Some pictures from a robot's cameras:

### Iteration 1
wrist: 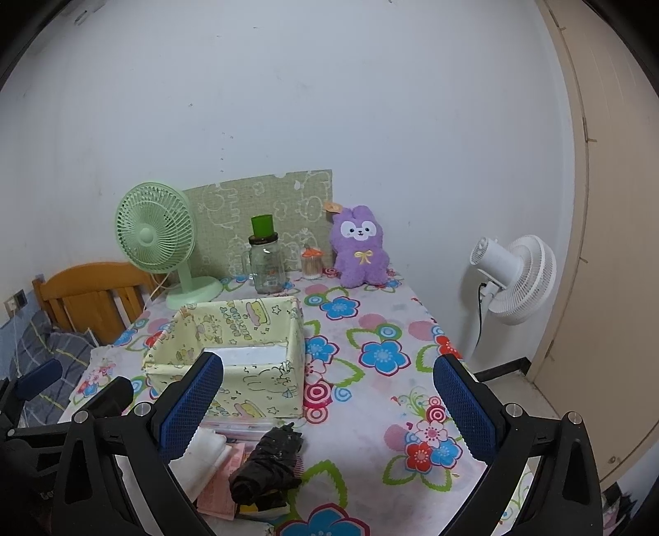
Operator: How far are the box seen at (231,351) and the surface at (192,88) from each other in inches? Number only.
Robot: 28
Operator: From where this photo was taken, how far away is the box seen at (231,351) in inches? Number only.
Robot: 16

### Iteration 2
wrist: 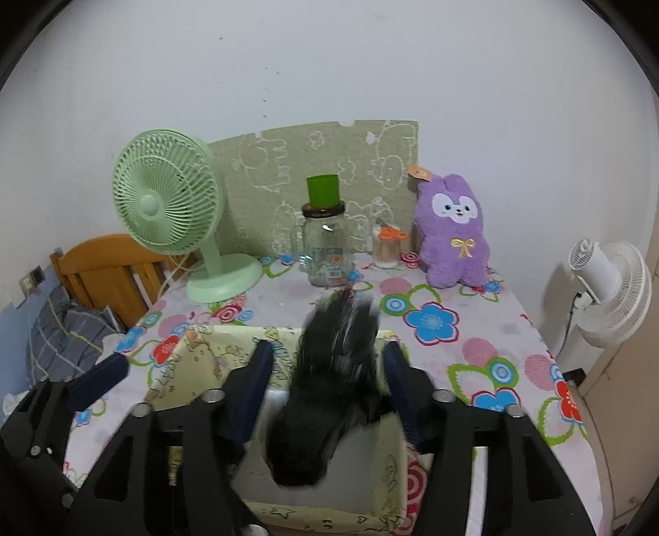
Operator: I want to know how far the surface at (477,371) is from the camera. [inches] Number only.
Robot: 10
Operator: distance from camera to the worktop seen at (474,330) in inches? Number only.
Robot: 13

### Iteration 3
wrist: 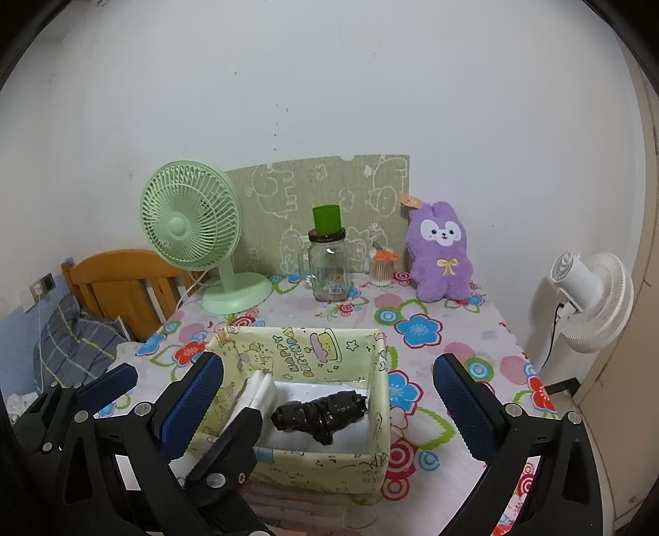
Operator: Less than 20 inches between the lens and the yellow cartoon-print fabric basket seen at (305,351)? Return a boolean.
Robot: true
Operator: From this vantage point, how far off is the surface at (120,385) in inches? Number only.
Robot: 5

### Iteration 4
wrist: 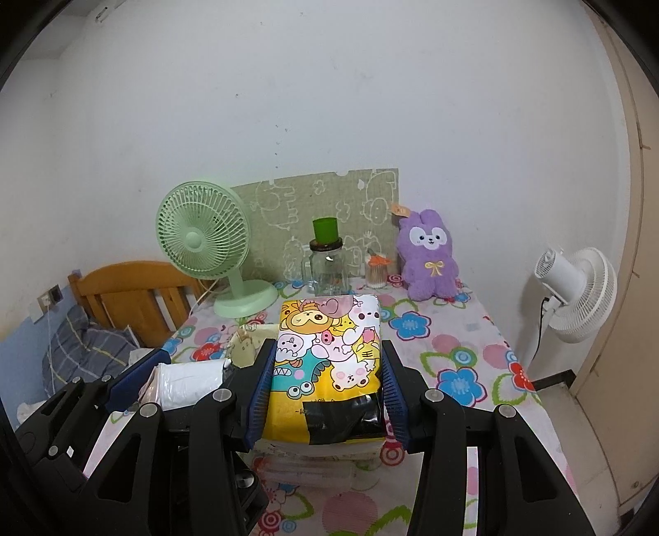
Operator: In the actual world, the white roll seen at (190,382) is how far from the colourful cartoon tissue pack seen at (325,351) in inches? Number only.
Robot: 3
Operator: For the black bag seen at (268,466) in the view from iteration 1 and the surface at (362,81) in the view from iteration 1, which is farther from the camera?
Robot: surface at (362,81) in the view from iteration 1
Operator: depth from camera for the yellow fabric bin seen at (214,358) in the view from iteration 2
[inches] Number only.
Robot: 10

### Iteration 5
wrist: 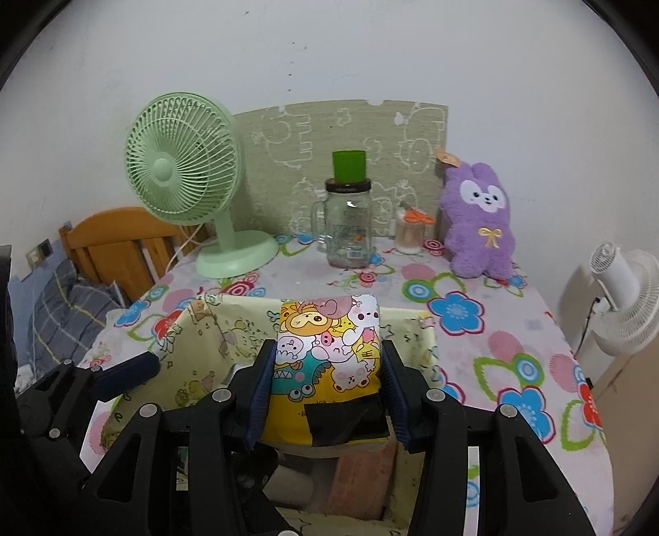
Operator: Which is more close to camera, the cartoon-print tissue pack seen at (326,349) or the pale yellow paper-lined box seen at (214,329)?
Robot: cartoon-print tissue pack
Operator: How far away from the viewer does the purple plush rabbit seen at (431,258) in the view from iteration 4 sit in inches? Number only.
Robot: 21
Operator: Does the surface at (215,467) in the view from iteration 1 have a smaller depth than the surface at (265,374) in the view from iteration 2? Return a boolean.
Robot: false
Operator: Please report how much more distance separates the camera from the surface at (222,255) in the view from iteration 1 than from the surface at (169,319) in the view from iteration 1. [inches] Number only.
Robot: 7
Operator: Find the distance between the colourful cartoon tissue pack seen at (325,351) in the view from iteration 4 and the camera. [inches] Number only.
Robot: 4
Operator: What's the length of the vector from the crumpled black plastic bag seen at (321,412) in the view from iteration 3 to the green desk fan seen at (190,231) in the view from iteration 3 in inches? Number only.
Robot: 14
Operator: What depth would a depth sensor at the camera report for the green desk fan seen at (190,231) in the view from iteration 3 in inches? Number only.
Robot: 15
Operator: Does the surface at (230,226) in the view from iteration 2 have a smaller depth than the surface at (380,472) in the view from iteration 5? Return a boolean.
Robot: false
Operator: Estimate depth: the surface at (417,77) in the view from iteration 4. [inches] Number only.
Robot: 18
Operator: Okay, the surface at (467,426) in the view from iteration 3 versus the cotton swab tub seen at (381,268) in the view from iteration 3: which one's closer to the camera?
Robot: surface at (467,426) in the view from iteration 3
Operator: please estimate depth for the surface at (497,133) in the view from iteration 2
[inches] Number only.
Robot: 15
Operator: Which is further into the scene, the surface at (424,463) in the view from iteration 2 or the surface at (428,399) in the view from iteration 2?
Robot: surface at (424,463) in the view from iteration 2
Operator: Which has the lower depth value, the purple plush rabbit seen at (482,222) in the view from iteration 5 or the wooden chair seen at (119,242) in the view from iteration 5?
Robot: purple plush rabbit
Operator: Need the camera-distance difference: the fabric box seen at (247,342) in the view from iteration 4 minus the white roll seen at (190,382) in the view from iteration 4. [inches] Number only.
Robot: 9
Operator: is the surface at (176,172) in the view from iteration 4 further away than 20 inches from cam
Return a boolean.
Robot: true
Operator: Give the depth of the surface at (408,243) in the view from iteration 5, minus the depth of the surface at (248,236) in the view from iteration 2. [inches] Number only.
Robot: -5
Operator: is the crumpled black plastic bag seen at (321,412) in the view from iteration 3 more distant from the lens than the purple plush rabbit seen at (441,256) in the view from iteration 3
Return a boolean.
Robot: false
